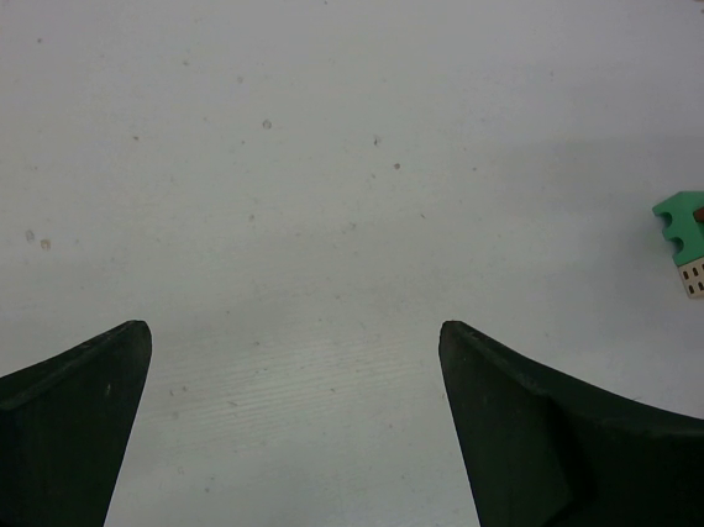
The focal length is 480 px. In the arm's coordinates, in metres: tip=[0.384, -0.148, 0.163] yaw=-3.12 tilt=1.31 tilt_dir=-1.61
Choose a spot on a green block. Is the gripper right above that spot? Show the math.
Green block: pixel (683, 231)
Going straight down, the gripper lands at: (248, 432)
Error right in the image ≈ 0.366 m
Error up in the image ≈ 0.172 m
Image right, in the arm's axes = (cos(yaw), sin(yaw)) = (cos(-3.12), sin(-3.12)) = (-1.000, -0.022)
Image up, in the arm's axes = (-sin(yaw), cos(yaw)) = (0.022, -1.000)
Move = error right × image right + error up × image up = 0.366 × (-1.000, -0.022) + 0.172 × (0.022, -1.000) = (-0.362, -0.180) m
Target = tip + move = (0.384, -0.148) + (-0.362, -0.180) = (0.022, -0.328) m
Length of the move = √((-0.362)² + (-0.180)²) = 0.404 m
Lined up (within 0.02 m)? 0.404 ≥ 0.02, so no
